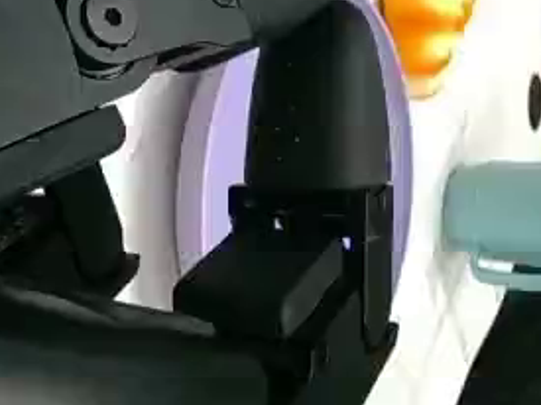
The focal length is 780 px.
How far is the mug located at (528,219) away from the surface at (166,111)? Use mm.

Estimated: 318 millimetres.

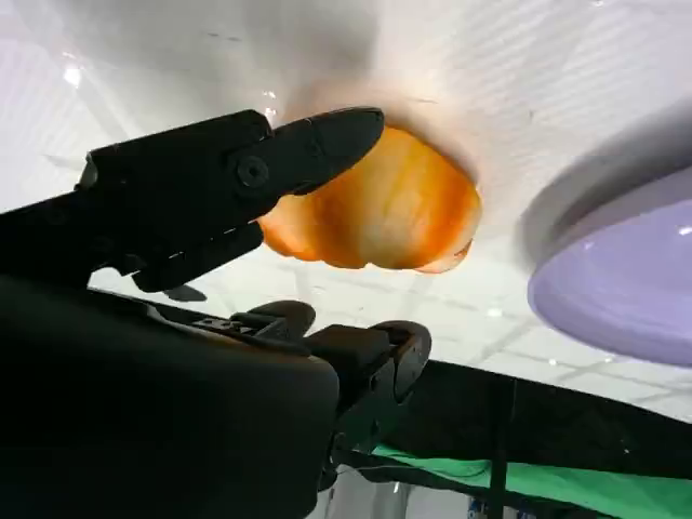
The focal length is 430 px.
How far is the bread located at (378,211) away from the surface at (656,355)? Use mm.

Estimated: 212 millimetres.

